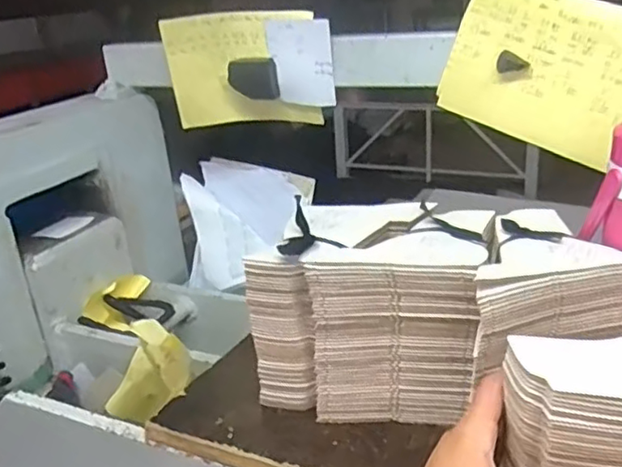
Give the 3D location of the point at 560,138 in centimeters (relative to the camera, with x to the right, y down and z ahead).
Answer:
(28.1, -10.7, 70.9)

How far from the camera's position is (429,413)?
0.543 m

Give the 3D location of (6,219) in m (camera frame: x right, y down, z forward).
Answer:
(-0.381, -0.018, 0.792)

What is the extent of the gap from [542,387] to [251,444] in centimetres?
26.0

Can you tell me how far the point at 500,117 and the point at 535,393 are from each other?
431 mm

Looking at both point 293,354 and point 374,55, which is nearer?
point 293,354

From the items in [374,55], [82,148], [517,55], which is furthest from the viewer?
[82,148]

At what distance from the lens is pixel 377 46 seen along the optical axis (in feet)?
2.539

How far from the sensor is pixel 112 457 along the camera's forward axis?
808 millimetres

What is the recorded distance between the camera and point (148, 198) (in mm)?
1021

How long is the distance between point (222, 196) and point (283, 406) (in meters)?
0.503

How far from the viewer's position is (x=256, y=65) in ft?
2.780

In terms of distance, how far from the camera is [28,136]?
832 mm

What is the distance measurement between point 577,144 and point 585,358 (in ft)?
1.230

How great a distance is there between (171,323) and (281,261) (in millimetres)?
421

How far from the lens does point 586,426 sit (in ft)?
1.216

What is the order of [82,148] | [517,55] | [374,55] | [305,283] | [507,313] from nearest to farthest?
1. [507,313]
2. [305,283]
3. [517,55]
4. [374,55]
5. [82,148]

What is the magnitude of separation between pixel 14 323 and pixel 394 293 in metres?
0.522

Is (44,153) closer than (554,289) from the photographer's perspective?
No

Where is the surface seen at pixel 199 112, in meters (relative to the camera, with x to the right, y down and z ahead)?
(-0.161, -0.175, 0.913)

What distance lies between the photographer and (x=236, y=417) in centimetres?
56.5

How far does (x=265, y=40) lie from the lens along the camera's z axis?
0.833 metres
